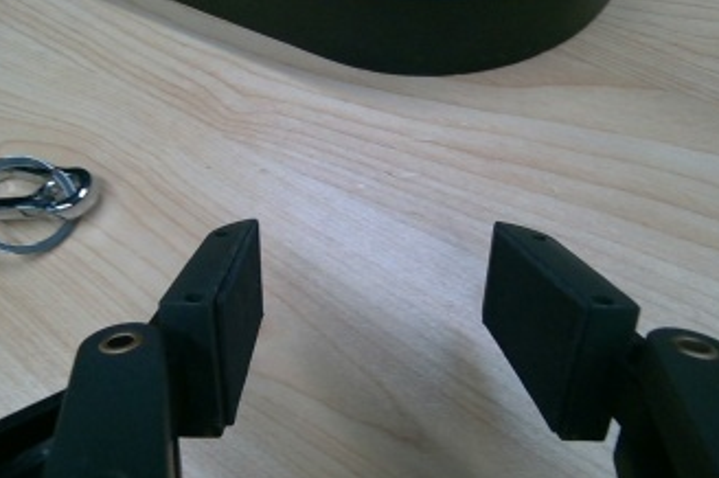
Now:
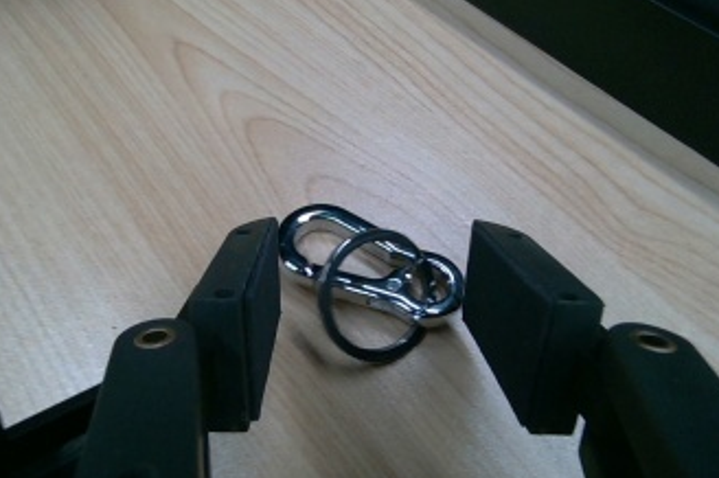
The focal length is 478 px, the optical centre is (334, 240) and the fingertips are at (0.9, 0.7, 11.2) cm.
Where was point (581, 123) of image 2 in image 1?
[209, 49]
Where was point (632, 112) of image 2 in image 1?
[249, 31]
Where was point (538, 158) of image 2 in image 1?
[173, 83]
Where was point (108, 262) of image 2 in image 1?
out of view
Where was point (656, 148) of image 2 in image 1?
[263, 49]
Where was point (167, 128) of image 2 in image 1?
out of view
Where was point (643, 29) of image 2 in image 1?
out of view
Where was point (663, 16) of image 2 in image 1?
out of view
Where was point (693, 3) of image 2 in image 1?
out of view
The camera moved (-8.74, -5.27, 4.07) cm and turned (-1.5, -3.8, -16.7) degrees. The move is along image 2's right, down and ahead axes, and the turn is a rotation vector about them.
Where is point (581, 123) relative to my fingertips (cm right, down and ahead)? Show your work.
In image 1: (209, 49)
Lens distortion: small
Without the rotation = (209, 49) rotated by (1.5, 3.8, 16.7) degrees = (302, 13)
Shift in x = 302 - 581 = -279 px
Pixels from centre = 302 - 334 = -32 px
Depth = (focal length × move right - pixels from centre × move ahead) / shift = (478 × (-8.74) - (-32) × 4.07) / (-279) = (-4177.72 - (-130.24)) / (-279) = -4047.48 / (-279) = 14.5 cm
Right of the camera = (x - centre x) × depth / focal length = (581 - 334) × 14.5 / 478 = 7.5 cm
Down from the camera = (y - centre y) × depth / focal length = (123 - 240) × 14.5 / 478 = -3.5 cm
Offset = (right, down, depth) - fingertips = (7.5, -3.5, 14.5) - (0.9, 0.7, 11.2) = (6.6, -4.2, 3.3) cm
Between the fingers? no
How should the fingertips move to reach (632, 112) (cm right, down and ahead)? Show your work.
In image 1: (249, 31)
Lens distortion: small
Without the rotation = (249, 31) rotated by (1.5, 3.8, 16.7) degrees = (346, 6)
Shift in x = 346 - 632 = -286 px
Pixels from centre = 346 - 334 = 12 px
Depth = (focal length × move right - pixels from centre × move ahead) / shift = (478 × (-8.74) - 12 × 4.07) / (-286) = (-4177.72 - 48.84) / (-286) = -4226.56 / (-286) = 14.8 cm
Right of the camera = (x - centre x) × depth / focal length = (632 - 334) × 14.8 / 478 = 9.2 cm
Down from the camera = (y - centre y) × depth / focal length = (112 - 240) × 14.8 / 478 = -4.0 cm
Offset = (right, down, depth) - fingertips = (9.2, -4.0, 14.8) - (0.9, 0.7, 11.2) = (8.3, -4.7, 3.6) cm
Between the fingers? no
